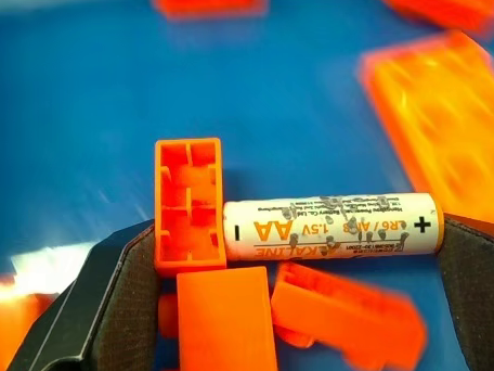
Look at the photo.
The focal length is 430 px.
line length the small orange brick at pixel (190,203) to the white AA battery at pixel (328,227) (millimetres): 33
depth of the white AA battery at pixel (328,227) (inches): 3.9
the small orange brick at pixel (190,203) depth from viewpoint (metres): 0.097
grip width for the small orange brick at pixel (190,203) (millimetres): 15
